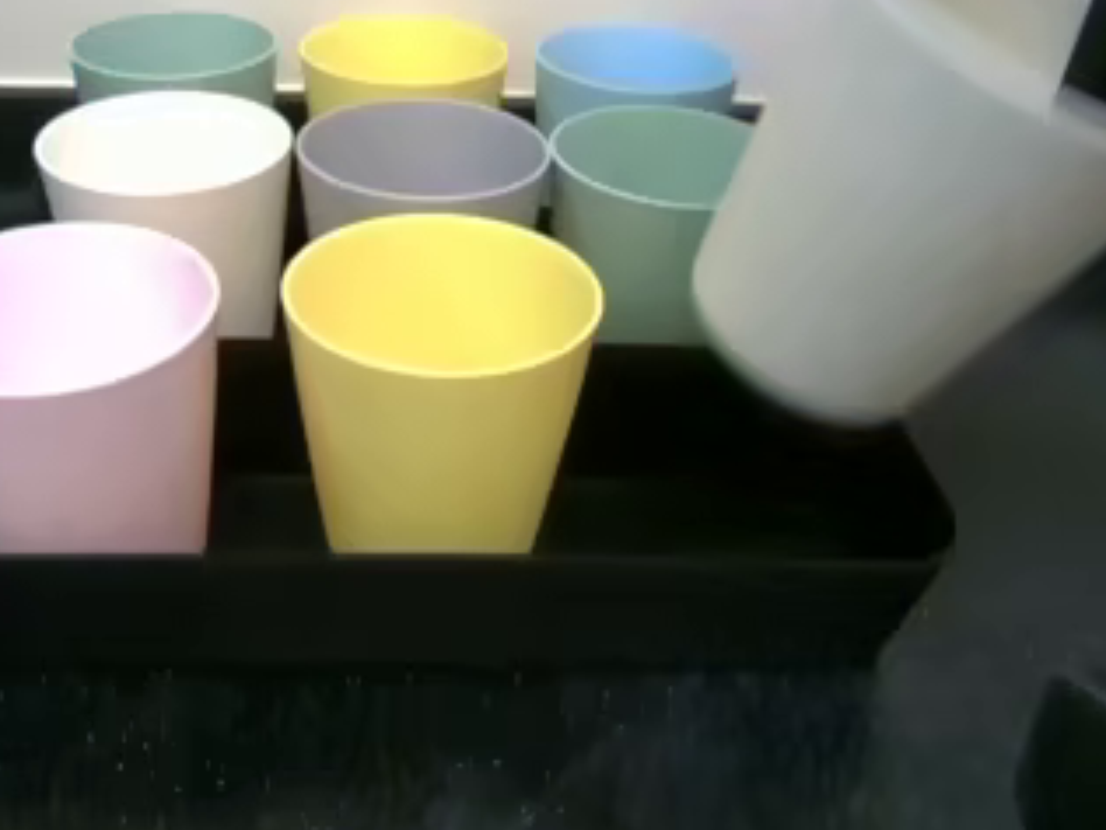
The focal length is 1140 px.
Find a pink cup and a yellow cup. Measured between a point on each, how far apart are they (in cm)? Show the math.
Pink cup: at (43, 327), depth ~ 29.5 cm
Yellow cup: at (439, 306), depth ~ 30.1 cm
Difference across the image ~ 10.3 cm
Depth difference = 30.1 - 29.5 = 0.6 cm
Distance = sqrt(difference across the image**2 + depth difference**2) = sqrt(10.3**2 + 0.6**2) = 10.3 cm
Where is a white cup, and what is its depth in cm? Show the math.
Pixel: (936, 183)
Edge pixels: (768, 112), (1081, 268)
Apparent span = sqrt((1081 - 768)**2 + (268 - 112)**2) = 350 px
Physical span ~ 6.1 cm
Distance from the camera = focal length * physical span / apparent span = 1140 * 6.1 / 350 = 19.9 cm
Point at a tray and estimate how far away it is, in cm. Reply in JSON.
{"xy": [743, 523], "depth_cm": 34.0}
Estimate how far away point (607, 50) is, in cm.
46.1
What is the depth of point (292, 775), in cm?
26.2
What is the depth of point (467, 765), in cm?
26.6
